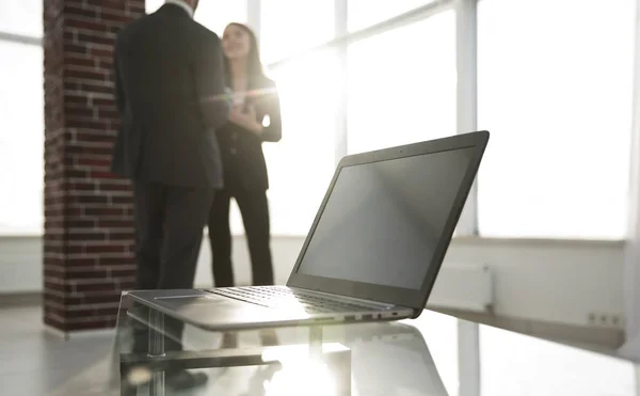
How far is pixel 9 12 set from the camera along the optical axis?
4.89 meters

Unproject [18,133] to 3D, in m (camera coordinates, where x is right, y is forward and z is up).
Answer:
(-2.35, 4.87, 0.50)

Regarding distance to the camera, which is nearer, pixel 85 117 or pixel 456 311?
pixel 85 117

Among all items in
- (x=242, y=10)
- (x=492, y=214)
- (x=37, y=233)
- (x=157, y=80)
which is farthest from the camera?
(x=242, y=10)

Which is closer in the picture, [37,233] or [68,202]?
[68,202]

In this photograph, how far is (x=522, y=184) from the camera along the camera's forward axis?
3.57 meters

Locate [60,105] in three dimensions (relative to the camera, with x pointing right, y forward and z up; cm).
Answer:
(-129, 310, 46)

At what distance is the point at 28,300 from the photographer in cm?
467

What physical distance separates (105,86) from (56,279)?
1011 mm

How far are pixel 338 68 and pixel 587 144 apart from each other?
2227mm

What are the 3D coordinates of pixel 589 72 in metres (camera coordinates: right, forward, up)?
(1.39, 3.23, 0.65)

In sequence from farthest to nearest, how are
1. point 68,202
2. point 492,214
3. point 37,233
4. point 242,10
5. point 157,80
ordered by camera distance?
1. point 242,10
2. point 37,233
3. point 492,214
4. point 68,202
5. point 157,80

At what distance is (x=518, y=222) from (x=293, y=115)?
244 centimetres

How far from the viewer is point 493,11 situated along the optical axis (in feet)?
12.3

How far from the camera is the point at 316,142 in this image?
5.18m

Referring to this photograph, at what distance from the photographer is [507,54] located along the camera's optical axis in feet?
12.1

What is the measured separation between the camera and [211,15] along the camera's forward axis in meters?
5.98

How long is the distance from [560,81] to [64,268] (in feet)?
9.02

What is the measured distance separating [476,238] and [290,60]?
257 cm

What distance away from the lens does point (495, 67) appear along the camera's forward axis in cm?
376

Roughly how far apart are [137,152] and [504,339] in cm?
147

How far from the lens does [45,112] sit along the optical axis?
334 cm

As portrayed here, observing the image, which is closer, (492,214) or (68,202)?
(68,202)
